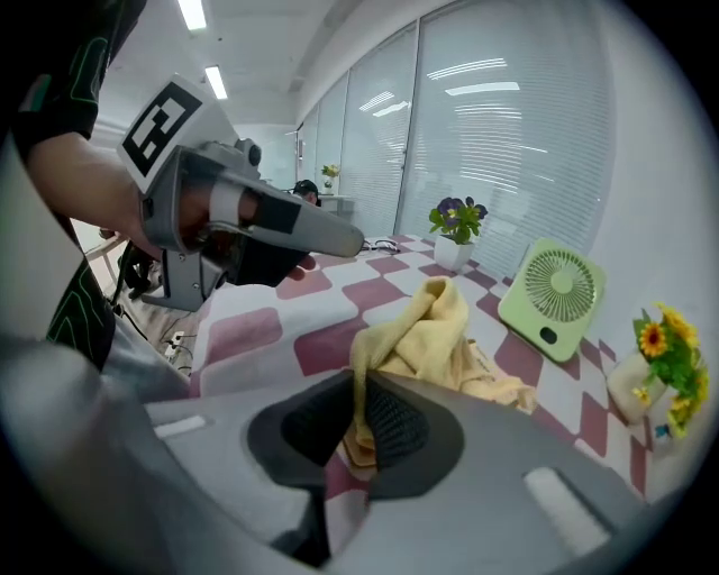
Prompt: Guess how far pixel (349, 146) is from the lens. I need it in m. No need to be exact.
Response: 1.46

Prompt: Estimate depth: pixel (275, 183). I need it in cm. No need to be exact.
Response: 308

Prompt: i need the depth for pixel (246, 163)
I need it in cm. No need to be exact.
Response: 10

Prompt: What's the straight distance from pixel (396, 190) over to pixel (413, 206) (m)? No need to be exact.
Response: 0.21

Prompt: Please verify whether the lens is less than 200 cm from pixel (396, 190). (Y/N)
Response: Y

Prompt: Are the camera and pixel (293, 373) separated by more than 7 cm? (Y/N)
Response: Y

